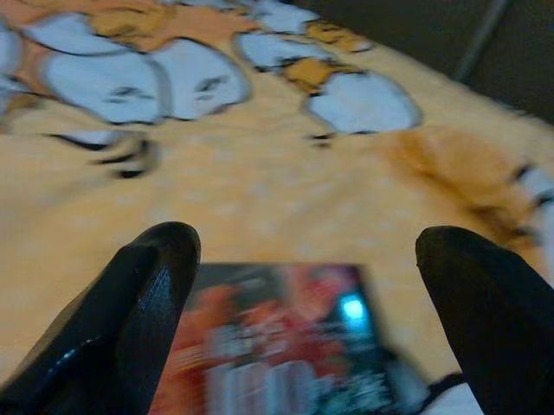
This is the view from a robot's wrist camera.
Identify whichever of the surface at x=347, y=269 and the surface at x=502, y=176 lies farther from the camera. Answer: surface at x=502, y=176
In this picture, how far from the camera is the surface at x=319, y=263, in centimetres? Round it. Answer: 21
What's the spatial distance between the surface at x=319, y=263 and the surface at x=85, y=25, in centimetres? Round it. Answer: 41
